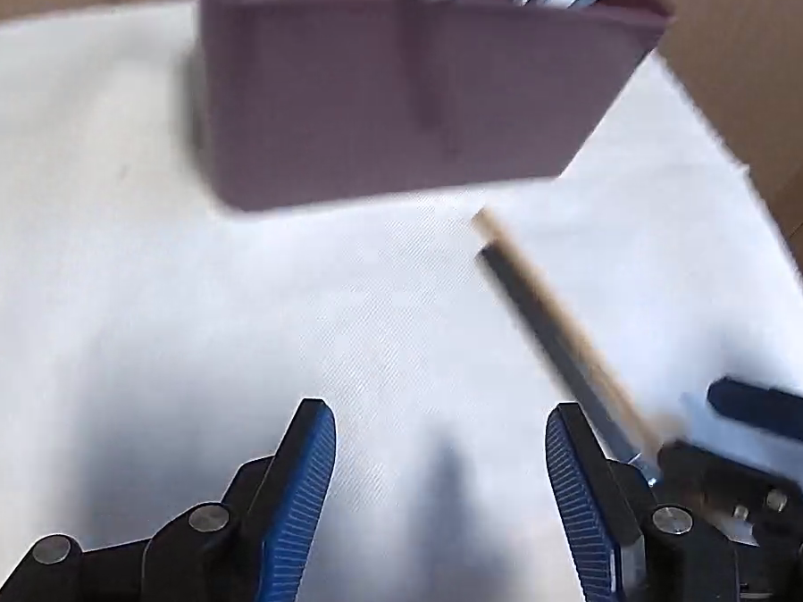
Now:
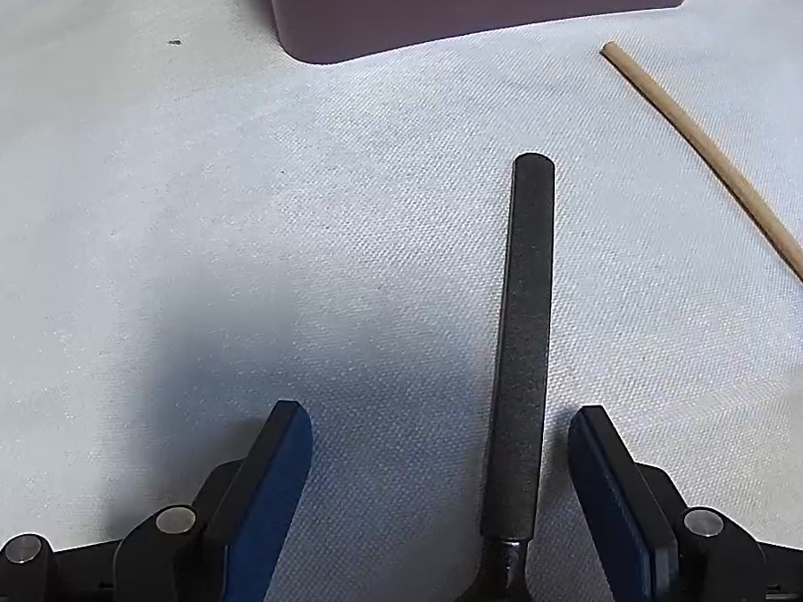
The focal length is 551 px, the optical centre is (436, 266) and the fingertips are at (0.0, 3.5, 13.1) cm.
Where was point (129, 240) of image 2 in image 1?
[71, 347]
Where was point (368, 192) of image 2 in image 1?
[265, 336]
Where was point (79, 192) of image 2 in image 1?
[33, 296]
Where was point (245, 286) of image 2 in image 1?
[161, 400]
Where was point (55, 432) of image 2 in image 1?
[1, 491]
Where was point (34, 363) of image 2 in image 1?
out of view
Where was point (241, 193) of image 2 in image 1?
[165, 324]
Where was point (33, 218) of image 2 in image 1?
out of view
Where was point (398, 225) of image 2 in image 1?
[285, 367]
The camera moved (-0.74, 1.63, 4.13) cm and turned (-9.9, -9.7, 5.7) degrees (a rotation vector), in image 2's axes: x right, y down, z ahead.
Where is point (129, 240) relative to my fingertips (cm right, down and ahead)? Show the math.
In image 1: (71, 347)
Lens distortion: too large to triangulate
Estimated depth ≈ 13.9 cm
Right of the camera ≈ -8.7 cm
Down from the camera ≈ -0.7 cm
Offset = (right, down, depth) - fingertips = (-8.7, -0.7, 13.9) - (0.0, 3.5, 13.1) = (-8.7, -4.2, 0.8) cm
If I closed now, would that point be between the fingertips? no
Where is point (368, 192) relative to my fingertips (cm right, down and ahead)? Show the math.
In image 1: (265, 336)
Lens distortion: too large to triangulate
Estimated depth ≈ 15.0 cm
Right of the camera = (x - centre x) * depth / focal length = (368 - 436) * 15.0 / 551 = -1.9 cm
Down from the camera = (y - centre y) * depth / focal length = (192 - 266) * 15.0 / 551 = -2.0 cm
Offset = (right, down, depth) - fingertips = (-1.9, -2.0, 15.0) - (0.0, 3.5, 13.1) = (-1.9, -5.5, 1.9) cm
If I closed now, would that point be between the fingertips? no
